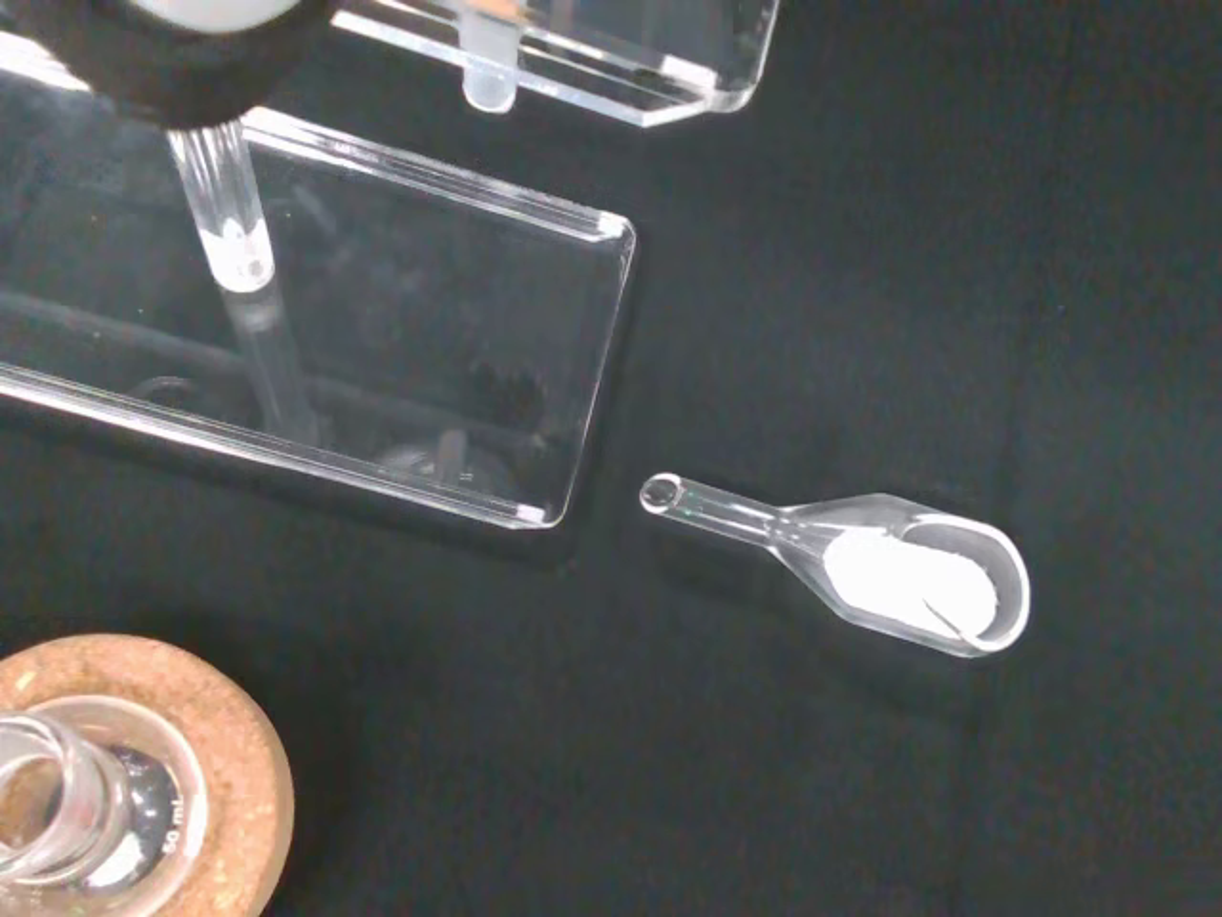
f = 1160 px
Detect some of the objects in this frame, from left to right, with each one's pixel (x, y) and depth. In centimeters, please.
1. clear plastic tray: [442, 333]; 31.8 cm
2. clear plastic tray: [648, 63]; 14.5 cm
3. white powder: [879, 574]; 31.1 cm
4. glass weighing funnel: [886, 564]; 31.1 cm

